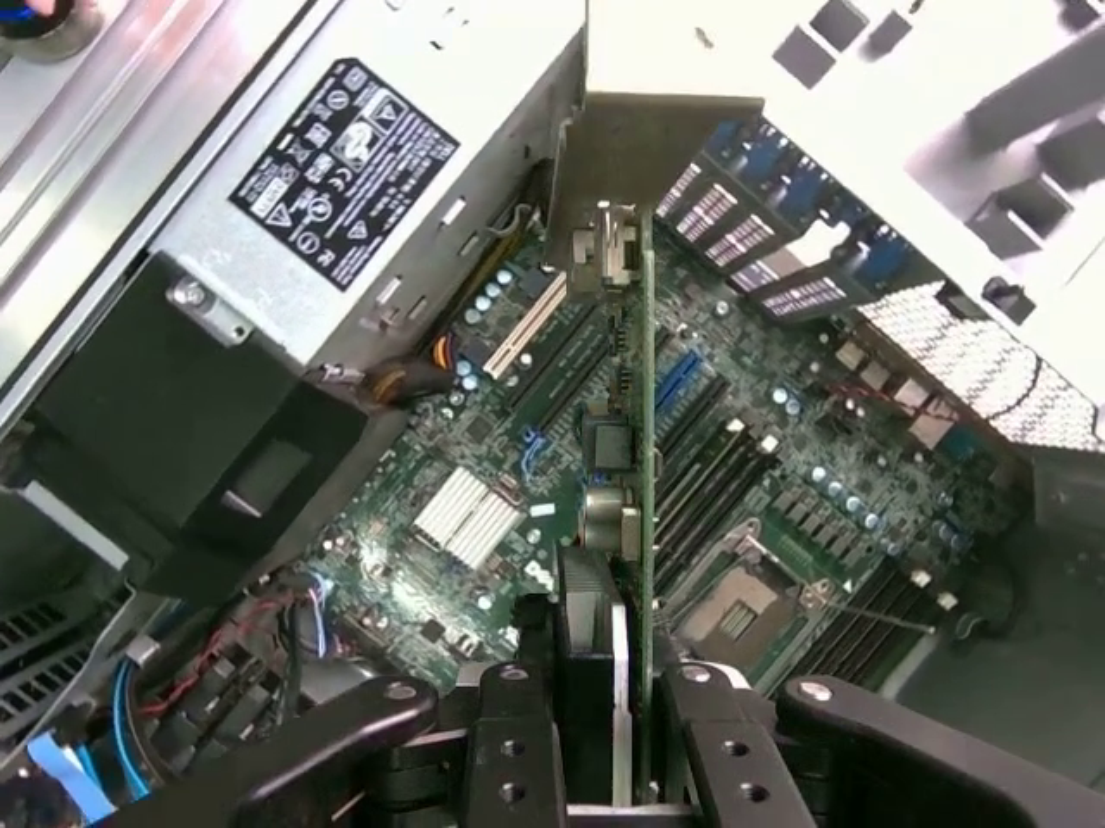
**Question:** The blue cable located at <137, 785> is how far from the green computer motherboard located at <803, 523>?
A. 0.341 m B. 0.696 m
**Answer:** A. 0.341 m

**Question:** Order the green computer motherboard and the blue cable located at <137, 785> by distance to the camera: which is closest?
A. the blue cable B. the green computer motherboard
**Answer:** A. the blue cable

